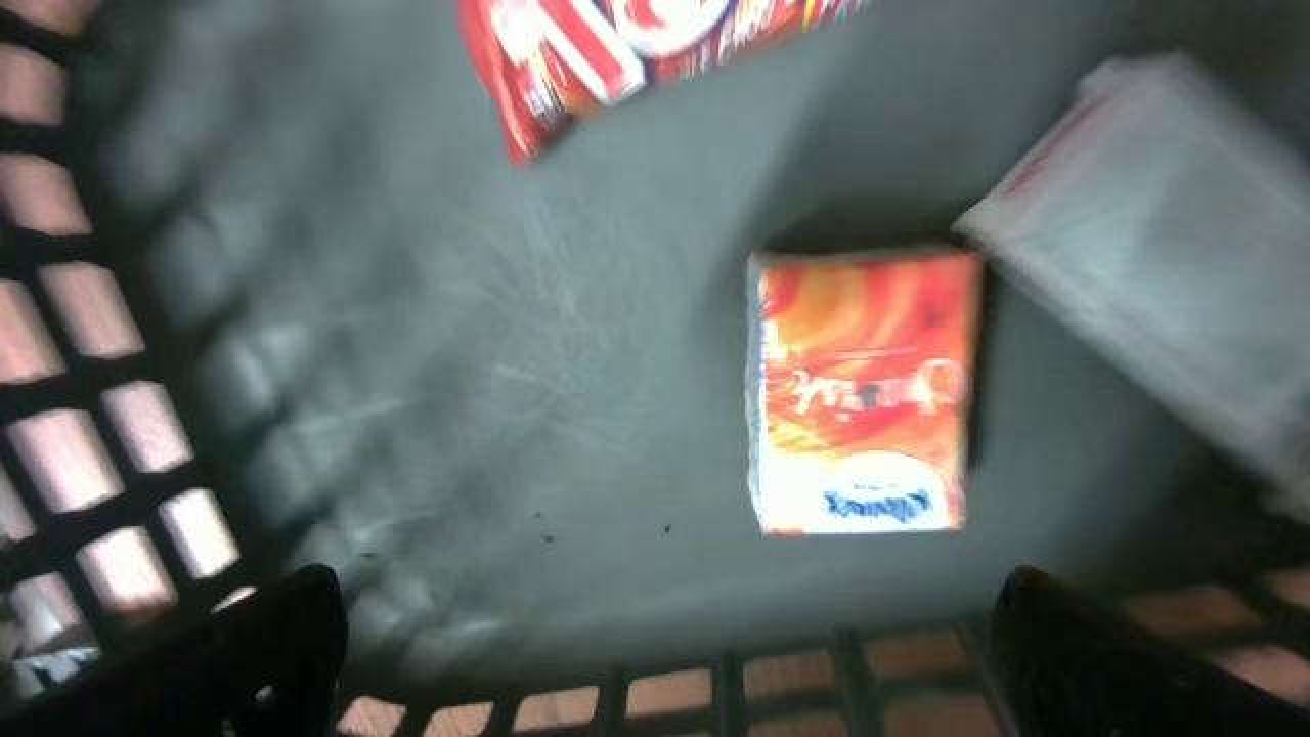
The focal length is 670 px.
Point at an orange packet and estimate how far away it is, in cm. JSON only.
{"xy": [866, 318], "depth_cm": 16.7}
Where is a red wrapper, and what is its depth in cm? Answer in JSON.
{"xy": [565, 54], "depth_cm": 16.0}
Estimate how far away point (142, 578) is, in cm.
18.5
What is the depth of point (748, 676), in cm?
20.1
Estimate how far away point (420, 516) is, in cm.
22.1
